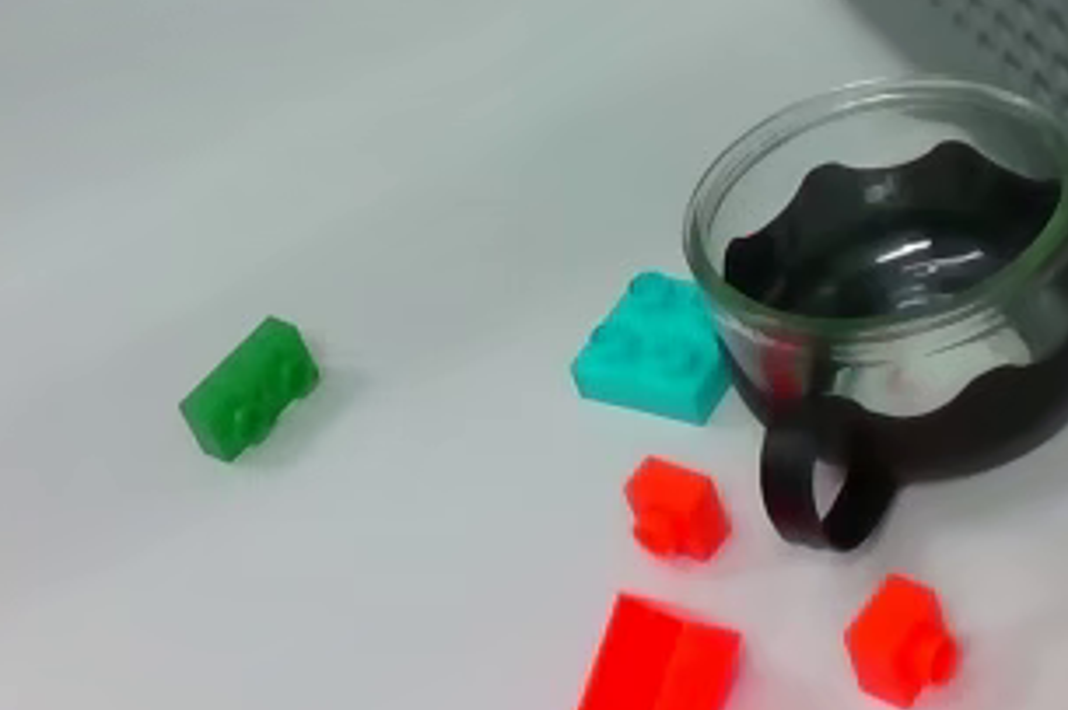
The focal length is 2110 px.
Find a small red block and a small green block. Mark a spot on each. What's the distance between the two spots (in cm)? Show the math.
Small red block: pixel (670, 501), depth: about 40.6 cm
Small green block: pixel (267, 372), depth: about 47.4 cm
Offset in the image plane: about 8.6 cm
Depth offset = 47.4 - 40.6 = 6.8 cm
Straight-line distance = sqrt(offset in the image plane^2 + depth offset^2) = sqrt(8.6^2 + 6.8^2) = 11.0 cm
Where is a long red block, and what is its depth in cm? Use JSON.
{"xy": [663, 669], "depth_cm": 37.4}
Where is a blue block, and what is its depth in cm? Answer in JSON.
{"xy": [649, 361], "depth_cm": 44.2}
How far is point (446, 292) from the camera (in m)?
0.50
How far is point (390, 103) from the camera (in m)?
0.57
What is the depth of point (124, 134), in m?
0.60
